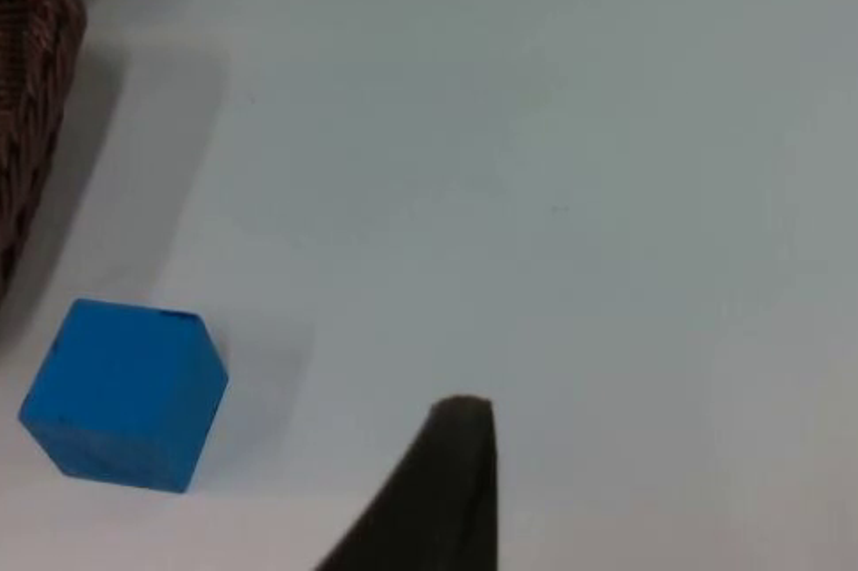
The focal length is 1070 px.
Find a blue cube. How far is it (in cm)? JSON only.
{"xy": [130, 384], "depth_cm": 38.4}
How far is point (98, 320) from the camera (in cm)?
40.1
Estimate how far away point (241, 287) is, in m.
0.47
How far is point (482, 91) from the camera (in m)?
0.54
